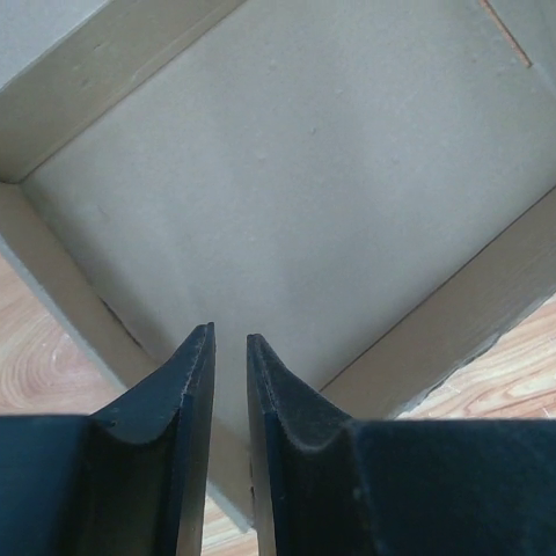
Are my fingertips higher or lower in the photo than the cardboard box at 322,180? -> lower
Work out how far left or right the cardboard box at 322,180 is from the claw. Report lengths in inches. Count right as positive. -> 1.8
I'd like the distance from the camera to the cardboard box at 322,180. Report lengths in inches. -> 9.2
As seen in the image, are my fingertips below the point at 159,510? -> no
